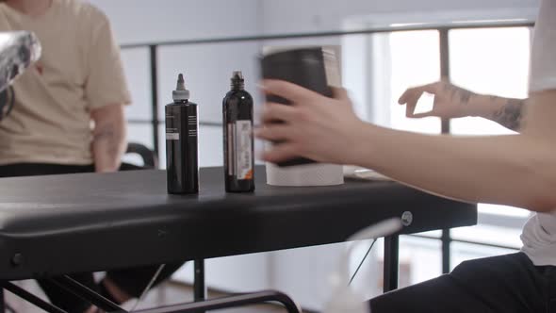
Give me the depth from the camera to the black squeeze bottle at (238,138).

6.1 ft

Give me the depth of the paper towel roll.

6.4 ft

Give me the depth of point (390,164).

5.1 ft

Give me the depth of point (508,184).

5.1 ft

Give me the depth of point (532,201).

5.1 ft

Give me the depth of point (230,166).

6.2 ft

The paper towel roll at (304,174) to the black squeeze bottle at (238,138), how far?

0.5 ft

